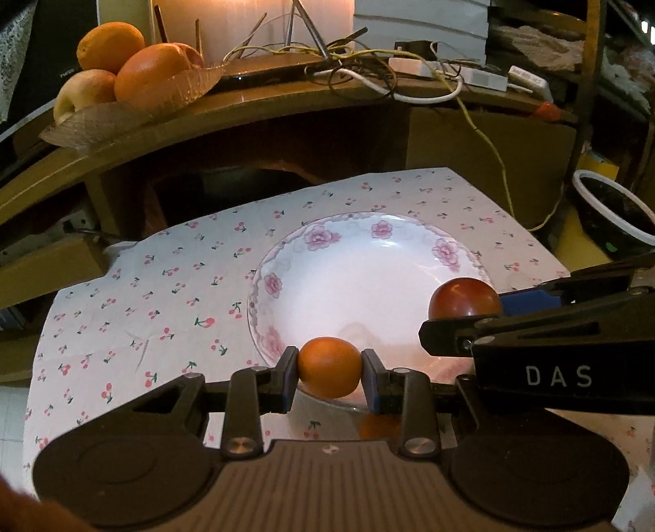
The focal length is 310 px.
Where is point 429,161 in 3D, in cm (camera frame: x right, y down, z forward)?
(14.3, -17.6, 39.7)

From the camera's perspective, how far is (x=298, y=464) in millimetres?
52

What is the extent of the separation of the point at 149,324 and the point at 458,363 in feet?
0.816

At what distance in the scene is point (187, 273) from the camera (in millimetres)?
276

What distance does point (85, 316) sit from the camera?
0.785 feet

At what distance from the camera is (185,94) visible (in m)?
0.236

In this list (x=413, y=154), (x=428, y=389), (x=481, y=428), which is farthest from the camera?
(x=413, y=154)

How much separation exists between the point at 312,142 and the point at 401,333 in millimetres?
313

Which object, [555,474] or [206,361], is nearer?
[555,474]

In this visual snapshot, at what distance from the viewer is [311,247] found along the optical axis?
0.263 metres

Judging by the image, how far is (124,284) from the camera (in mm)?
269

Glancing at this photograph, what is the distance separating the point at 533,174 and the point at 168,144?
587mm

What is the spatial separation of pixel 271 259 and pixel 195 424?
0.580 ft

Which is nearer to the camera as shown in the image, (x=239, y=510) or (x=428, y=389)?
(x=239, y=510)

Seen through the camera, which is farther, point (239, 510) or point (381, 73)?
point (381, 73)

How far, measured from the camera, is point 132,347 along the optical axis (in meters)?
0.217

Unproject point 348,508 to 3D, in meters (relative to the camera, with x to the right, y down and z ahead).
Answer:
(0.003, 0.038, 0.041)

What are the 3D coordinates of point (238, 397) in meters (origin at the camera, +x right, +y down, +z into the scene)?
(-0.027, 0.034, 0.084)

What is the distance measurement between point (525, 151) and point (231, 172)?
0.484 meters

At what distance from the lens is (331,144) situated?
42.0 cm

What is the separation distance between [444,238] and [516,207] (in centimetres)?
36.1

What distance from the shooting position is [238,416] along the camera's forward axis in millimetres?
71

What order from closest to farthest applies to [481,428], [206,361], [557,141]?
[481,428] < [206,361] < [557,141]
